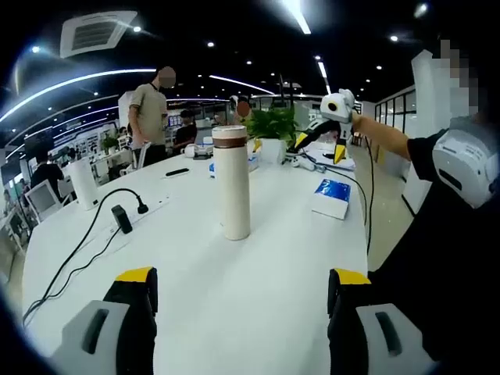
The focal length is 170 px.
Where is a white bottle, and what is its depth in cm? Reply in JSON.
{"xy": [230, 138], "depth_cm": 25.0}
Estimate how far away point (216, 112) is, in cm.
532.5
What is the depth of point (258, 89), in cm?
522.1
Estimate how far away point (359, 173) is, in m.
2.90
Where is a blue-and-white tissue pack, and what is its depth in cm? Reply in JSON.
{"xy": [332, 194], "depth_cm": 40.0}
